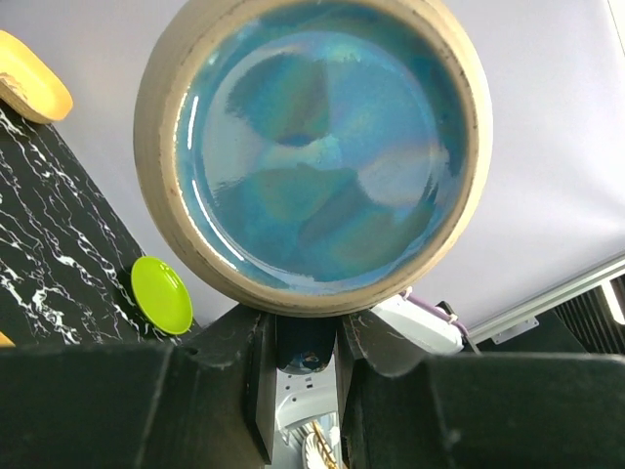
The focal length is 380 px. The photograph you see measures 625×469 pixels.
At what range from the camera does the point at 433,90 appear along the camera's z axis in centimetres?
9.4

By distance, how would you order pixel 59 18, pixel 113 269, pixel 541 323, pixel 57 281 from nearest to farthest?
pixel 57 281
pixel 113 269
pixel 59 18
pixel 541 323

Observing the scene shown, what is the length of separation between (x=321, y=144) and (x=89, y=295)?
546mm

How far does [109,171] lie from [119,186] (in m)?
0.032

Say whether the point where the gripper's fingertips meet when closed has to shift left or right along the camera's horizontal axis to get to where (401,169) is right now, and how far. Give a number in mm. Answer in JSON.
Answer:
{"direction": "right", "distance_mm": 25}

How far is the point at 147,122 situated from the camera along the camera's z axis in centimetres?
9.0

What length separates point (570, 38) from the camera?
0.670 metres

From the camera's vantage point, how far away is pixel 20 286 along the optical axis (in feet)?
1.442

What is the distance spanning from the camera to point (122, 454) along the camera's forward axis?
2.9 cm

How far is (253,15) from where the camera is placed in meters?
0.086

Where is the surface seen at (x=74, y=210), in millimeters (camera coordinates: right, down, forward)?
(-375, -43, 591)

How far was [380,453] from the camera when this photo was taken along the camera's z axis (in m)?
0.061

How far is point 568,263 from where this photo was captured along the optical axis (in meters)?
0.793

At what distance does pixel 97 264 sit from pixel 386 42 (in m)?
0.606

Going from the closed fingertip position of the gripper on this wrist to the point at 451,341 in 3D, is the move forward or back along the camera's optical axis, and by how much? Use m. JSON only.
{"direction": "forward", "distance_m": 0.310}

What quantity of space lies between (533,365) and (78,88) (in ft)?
2.792

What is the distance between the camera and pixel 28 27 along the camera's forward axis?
668 mm

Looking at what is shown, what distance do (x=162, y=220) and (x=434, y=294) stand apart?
2.562 ft

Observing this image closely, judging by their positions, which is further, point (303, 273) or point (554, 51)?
point (554, 51)

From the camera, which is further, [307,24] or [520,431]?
[307,24]

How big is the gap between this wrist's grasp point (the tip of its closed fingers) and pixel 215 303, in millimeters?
715

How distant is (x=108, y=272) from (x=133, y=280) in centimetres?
3.8

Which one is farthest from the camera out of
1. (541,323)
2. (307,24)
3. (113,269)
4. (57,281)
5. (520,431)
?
(541,323)

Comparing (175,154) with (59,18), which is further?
(59,18)

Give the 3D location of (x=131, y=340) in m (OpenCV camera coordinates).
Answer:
(-0.271, 0.152, 0.562)

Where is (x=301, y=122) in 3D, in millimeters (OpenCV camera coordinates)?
(-3, -29, 97)

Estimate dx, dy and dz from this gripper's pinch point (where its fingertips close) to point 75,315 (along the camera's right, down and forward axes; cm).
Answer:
(-30.9, 8.1, 34.3)
